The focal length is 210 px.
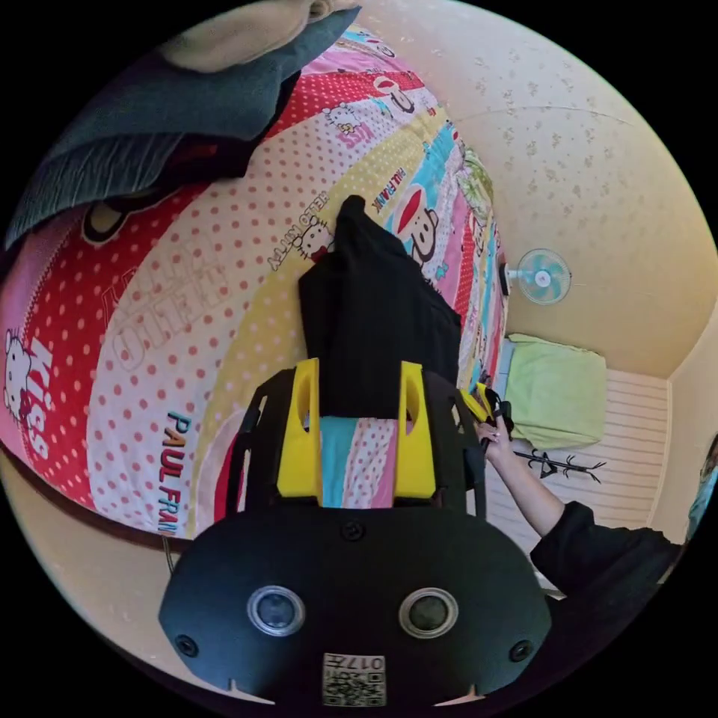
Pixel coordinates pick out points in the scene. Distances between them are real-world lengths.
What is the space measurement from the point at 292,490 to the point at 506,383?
2.286 metres

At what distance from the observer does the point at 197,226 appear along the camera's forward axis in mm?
126

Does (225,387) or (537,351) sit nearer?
(225,387)

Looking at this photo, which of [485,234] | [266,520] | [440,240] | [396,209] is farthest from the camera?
[485,234]

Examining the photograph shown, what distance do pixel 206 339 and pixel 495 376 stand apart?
4.227 feet

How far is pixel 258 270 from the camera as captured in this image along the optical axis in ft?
0.580

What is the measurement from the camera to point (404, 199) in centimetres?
33.3

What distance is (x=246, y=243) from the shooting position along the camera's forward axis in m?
0.163

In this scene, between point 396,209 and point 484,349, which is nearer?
point 396,209

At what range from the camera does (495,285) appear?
3.220 feet

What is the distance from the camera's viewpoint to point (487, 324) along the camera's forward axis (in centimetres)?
85.4

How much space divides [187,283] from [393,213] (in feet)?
1.127

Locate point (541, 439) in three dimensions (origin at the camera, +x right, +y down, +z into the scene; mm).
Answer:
(1769, 718, 1537)

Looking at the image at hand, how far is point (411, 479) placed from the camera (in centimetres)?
6.4

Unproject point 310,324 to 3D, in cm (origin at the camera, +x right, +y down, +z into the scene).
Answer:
(-5.4, -4.3, 21.2)

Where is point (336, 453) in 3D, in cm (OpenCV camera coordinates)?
(-3.5, 12.3, 28.0)

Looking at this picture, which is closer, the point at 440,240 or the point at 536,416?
the point at 440,240

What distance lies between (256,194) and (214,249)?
0.253 feet

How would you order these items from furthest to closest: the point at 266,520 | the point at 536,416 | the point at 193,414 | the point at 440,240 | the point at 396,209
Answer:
the point at 536,416, the point at 440,240, the point at 396,209, the point at 193,414, the point at 266,520

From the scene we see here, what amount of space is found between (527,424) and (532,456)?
0.375 m

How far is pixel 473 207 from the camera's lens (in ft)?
2.209

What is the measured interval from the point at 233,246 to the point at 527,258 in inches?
59.99

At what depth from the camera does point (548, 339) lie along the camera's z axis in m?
1.713
